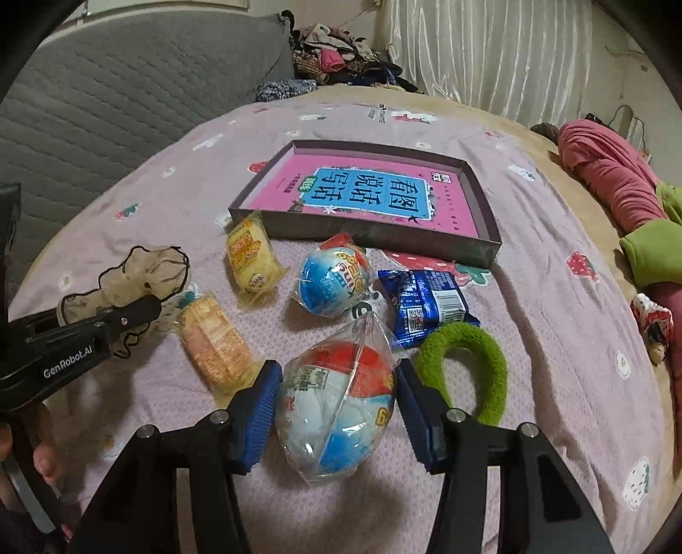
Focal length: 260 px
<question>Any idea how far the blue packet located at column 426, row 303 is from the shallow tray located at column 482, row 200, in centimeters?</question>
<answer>Approx. 21.9 centimeters.</answer>
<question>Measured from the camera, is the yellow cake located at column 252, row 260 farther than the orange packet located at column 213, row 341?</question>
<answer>Yes.</answer>
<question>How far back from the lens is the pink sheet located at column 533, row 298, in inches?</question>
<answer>Approx. 8.4 inches.</answer>
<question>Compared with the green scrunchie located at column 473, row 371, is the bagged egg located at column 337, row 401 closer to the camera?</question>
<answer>Yes.</answer>
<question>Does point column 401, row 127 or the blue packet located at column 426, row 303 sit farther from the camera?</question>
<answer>Point column 401, row 127.</answer>
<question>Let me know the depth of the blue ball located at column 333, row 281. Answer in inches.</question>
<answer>Approx. 7.0 inches.</answer>
